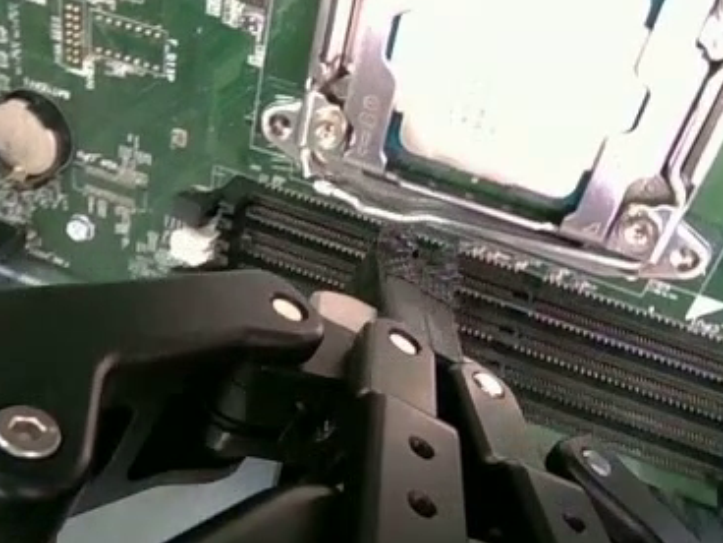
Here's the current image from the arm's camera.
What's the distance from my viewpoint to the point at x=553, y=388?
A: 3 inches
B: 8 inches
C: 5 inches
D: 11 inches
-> B
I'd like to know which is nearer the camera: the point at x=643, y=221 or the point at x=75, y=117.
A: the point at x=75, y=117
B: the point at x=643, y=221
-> B
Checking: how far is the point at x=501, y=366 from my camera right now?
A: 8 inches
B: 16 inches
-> A
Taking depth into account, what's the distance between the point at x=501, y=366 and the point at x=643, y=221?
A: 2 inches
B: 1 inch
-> A
